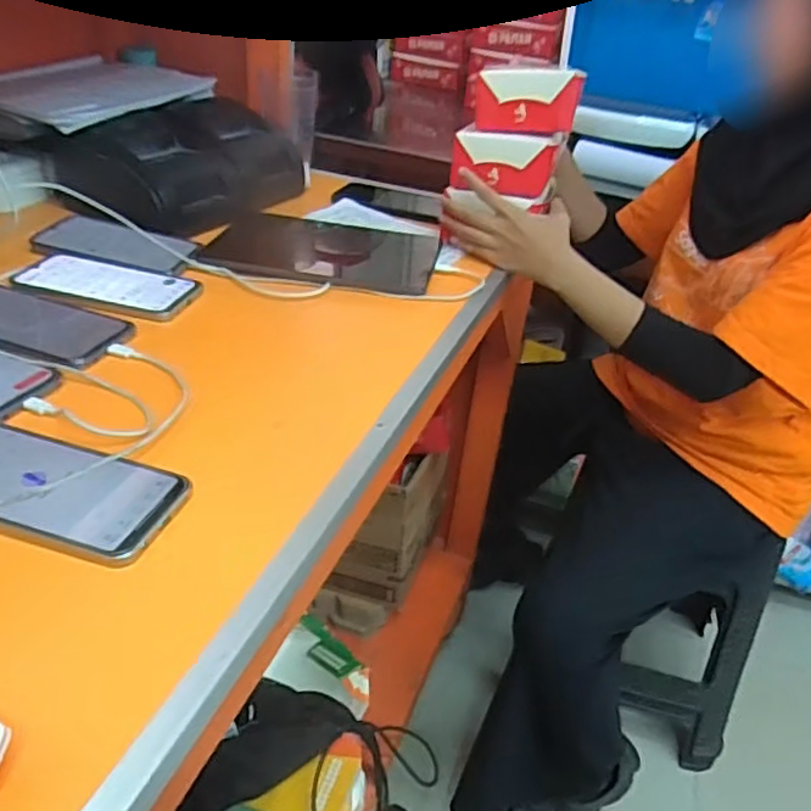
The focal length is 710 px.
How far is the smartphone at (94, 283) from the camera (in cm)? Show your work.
Edge pixels: (23, 269), (190, 301)
Real span parallel to the image plane ≈ 16.9 cm
Span in pixels = √((190 - 23)² + (301 - 269)²) = 170 px
Distance from the camera = focal length · real span / span in pixels = 710 · 16.9 / 170 = 70.6 cm
